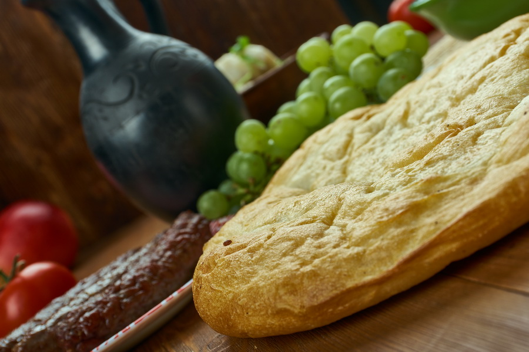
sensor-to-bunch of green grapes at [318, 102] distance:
43.7 centimeters
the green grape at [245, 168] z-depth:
42.8 centimeters
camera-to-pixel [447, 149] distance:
28.2 centimeters
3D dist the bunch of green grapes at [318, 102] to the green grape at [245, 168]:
5.8 centimeters
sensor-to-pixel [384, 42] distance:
43.7 centimeters
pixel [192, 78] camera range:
46.8 centimeters
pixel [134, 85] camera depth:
45.5 centimeters
